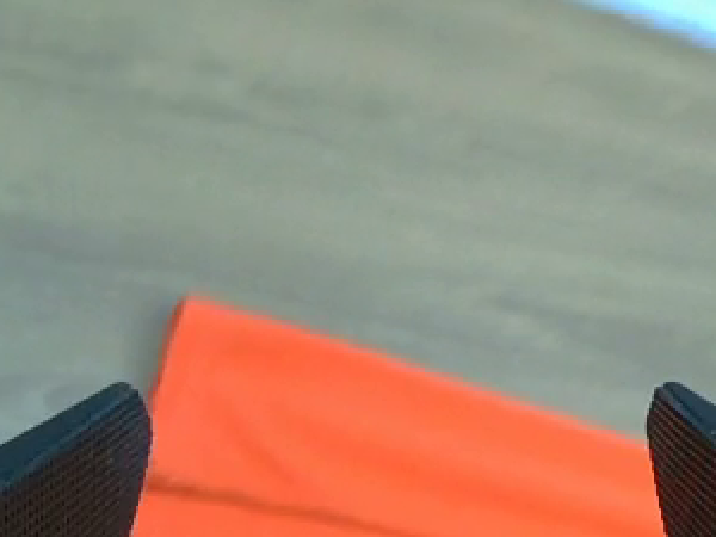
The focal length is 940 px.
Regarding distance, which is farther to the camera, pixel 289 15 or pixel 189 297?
pixel 289 15

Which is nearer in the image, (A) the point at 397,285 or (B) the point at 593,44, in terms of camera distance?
(A) the point at 397,285

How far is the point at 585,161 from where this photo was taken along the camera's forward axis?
534 millimetres

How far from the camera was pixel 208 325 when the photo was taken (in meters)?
0.399

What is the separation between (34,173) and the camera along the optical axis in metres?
0.409

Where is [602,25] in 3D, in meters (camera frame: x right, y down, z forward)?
(0.157, -0.156, 0.591)

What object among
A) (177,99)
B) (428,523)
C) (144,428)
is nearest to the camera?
(144,428)

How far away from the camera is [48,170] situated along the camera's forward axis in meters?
0.412

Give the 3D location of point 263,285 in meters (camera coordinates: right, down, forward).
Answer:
(-0.041, 0.008, 0.425)

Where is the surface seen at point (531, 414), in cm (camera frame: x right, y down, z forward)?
(8.4, 7.0, 44.3)

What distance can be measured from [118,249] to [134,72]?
9.3 centimetres

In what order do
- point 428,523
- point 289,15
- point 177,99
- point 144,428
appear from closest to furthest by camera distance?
point 144,428, point 428,523, point 177,99, point 289,15

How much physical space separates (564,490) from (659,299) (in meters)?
0.137

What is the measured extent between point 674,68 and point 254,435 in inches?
15.18

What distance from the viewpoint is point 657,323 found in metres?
0.502

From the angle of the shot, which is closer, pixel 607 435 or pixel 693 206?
pixel 607 435

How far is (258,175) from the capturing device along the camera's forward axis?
449 mm

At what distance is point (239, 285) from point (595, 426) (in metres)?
0.189

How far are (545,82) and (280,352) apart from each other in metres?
0.249

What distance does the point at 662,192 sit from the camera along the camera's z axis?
1.792ft

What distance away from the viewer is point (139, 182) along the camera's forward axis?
1.393 ft

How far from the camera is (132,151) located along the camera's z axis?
0.430 m

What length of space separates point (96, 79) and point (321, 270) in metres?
0.134
